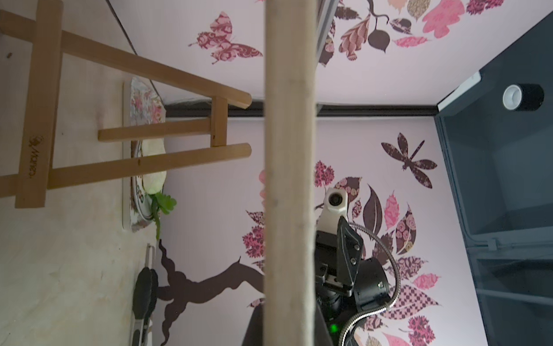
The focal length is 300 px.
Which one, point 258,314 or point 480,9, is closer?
point 258,314

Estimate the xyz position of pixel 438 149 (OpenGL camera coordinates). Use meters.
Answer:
(0.585, 0.083, -1.055)

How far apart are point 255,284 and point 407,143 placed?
68.2 cm

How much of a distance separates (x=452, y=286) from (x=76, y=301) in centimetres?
99.8

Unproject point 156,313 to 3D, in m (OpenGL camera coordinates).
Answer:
(-0.334, -0.362, -0.857)

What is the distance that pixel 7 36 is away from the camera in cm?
31.1

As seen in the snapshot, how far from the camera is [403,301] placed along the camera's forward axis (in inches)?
36.53

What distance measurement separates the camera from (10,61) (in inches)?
12.43

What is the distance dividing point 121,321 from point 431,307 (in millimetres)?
854

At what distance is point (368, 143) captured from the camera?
1.029 m

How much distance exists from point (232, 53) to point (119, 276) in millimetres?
560

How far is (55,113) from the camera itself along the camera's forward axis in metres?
0.287

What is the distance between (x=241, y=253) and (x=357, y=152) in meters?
0.494

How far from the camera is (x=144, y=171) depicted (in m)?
0.349

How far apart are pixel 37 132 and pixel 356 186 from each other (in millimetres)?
870

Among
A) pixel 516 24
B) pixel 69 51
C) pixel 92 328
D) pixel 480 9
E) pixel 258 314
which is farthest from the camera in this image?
pixel 516 24

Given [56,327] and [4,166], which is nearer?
[4,166]

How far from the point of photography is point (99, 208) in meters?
0.528

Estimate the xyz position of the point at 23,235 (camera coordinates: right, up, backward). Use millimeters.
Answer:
(-286, -64, -344)

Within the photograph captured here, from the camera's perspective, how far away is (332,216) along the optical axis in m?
0.451

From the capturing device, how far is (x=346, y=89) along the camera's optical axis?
3.231ft

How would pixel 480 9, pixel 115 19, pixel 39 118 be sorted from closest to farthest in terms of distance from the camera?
pixel 39 118
pixel 115 19
pixel 480 9

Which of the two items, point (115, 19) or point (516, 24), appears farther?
point (516, 24)
